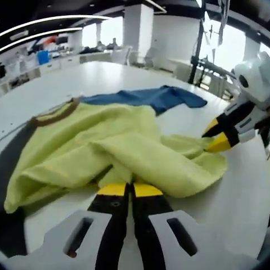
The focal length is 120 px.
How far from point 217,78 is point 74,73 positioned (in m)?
2.356

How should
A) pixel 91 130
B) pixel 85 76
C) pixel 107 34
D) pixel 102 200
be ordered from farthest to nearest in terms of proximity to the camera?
pixel 107 34, pixel 85 76, pixel 91 130, pixel 102 200

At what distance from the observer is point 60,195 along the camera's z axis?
10.7 centimetres

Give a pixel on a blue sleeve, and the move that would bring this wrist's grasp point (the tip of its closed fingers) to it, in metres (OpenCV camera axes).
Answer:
[152,98], offset (0.056, -0.142, 0.176)

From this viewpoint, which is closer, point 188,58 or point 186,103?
point 186,103

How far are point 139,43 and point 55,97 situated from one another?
405.9 cm

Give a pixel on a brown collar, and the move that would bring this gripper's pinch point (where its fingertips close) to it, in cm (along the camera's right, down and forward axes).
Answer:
(54, 112), offset (-17.5, -9.8, 10.1)

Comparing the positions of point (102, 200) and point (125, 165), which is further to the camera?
point (125, 165)

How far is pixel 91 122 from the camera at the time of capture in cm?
20.6

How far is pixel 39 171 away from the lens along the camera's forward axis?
10.7 centimetres

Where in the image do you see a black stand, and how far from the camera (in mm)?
(198, 52), 541 mm

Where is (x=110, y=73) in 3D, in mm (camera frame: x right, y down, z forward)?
(-113, -292, 505)

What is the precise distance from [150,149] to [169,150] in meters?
0.025

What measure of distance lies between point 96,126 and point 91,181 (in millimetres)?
103

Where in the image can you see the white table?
[248,186]

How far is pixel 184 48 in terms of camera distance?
308.7 centimetres

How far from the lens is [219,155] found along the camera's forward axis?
0.167 metres

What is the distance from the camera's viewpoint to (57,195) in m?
0.107

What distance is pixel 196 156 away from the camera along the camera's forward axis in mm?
170

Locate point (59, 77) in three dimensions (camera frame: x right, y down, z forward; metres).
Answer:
(-0.377, -0.287, 0.461)

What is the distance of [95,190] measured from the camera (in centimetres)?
12.3
